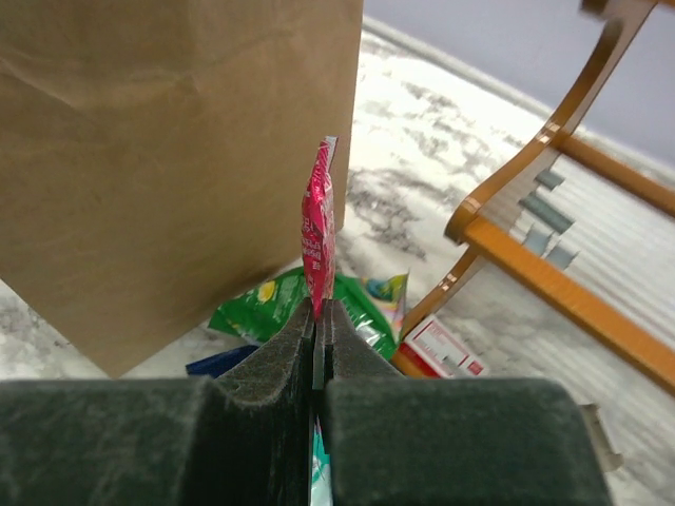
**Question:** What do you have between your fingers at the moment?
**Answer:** I'm holding a thin pink-red packet between my fingertips.

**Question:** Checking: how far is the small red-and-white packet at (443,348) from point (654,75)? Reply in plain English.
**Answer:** The 3D distance between the small red-and-white packet at (443,348) and point (654,75) comes to 45.7 cm.

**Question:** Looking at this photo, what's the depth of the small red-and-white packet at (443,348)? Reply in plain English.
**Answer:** The small red-and-white packet at (443,348) appears at a camera distance of 35.2 cm.

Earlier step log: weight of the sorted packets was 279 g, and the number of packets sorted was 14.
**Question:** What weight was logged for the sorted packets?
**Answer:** 279 g

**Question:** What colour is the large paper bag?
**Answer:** The large paper bag is brown.

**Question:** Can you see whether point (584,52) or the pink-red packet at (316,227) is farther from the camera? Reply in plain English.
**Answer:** From the camera's viewpoint, the farther of point (584,52) and the pink-red packet at (316,227) is point (584,52).

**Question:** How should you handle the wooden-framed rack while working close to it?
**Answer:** I should move slowly around its frame and avoid bumping it, so that it doesn't shift or tip over.

